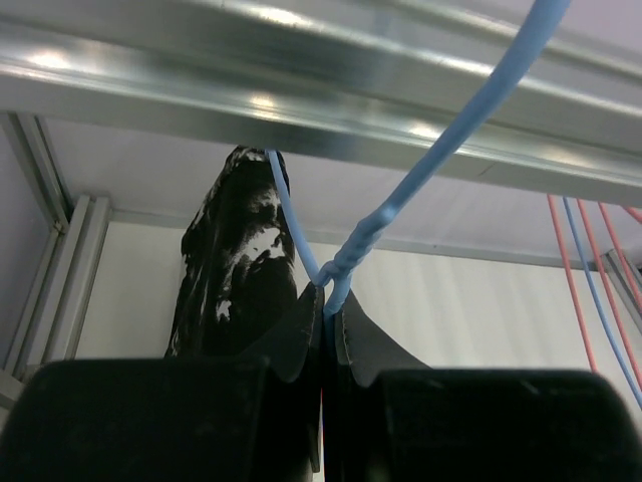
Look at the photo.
Depth to the printed trousers @ (236, 266), please. (in centimeters)
24cm
How far is the spot at (271, 293) located from the printed trousers @ (236, 266)? (in centimeters)
3cm
Please tell me the depth of the spot at (271, 293) as seen from the camera. (in centimeters)
23cm
Is the camera closer to the spot at (404, 338) than to the rail @ (202, 85)? Yes or no?
no
